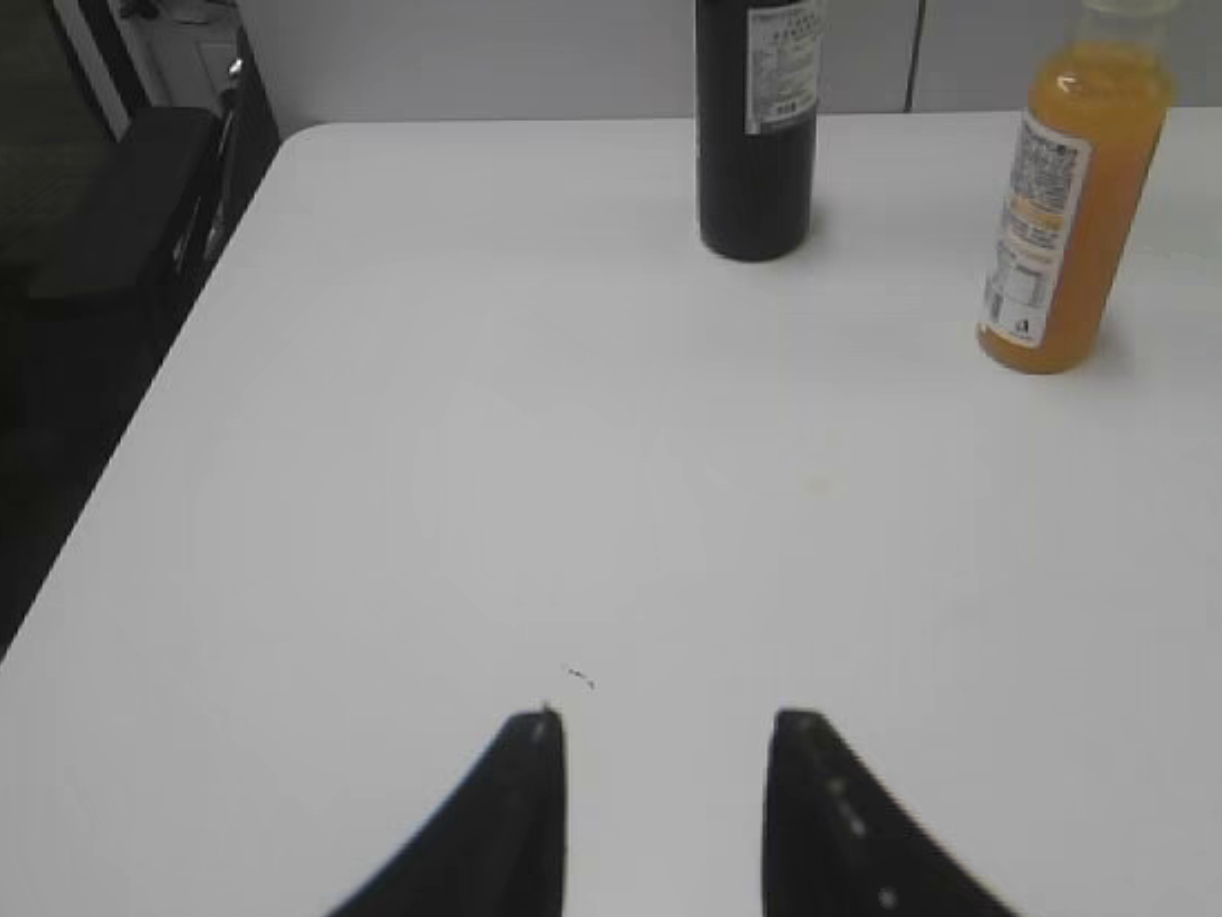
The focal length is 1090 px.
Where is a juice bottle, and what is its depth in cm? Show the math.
Location: (1093, 121)
Endpoints: (1015, 158), (1138, 197)
Apparent size = √((1138 - 1015)² + (197 - 158)²) = 129 px
Physical size ≈ 5.0 cm
Depth = focal length × physical size / apparent size = 1090 × 5.0 / 129 = 42.2 cm
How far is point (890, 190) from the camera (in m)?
0.62
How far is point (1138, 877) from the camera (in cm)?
34.8
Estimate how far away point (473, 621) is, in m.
0.43
